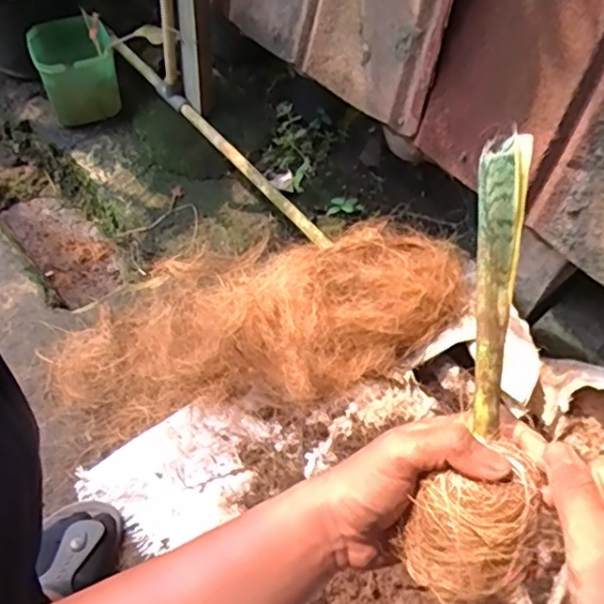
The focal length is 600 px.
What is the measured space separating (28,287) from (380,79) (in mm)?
634

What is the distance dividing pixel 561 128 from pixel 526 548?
0.49m

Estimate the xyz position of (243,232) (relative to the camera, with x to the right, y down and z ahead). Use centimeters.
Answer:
(-10.4, -12.3, 104.5)

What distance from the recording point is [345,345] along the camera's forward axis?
84.3 centimetres

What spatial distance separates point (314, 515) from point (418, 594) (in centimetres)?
41.5

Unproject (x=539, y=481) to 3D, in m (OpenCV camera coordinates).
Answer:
(0.133, 0.101, 0.350)

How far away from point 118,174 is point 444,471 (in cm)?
94.4

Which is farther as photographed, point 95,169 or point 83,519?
point 95,169

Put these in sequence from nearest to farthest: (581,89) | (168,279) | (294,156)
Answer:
(581,89)
(168,279)
(294,156)

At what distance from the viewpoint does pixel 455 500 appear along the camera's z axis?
336mm

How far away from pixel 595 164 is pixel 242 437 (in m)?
0.54

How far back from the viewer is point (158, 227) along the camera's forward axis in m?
1.05

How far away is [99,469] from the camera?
0.77 metres

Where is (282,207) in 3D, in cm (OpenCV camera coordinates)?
(-3.4, -16.0, 101.3)

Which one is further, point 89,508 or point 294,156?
point 294,156

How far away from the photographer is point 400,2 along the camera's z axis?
0.76 metres

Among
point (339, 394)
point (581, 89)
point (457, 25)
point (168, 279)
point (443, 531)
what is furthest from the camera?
point (168, 279)

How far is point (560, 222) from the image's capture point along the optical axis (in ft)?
2.36

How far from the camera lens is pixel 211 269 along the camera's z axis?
97.7 cm

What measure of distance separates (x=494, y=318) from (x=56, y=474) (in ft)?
2.11

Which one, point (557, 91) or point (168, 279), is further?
point (168, 279)

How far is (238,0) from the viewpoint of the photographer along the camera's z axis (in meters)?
0.96

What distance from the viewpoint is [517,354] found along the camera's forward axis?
2.859 ft
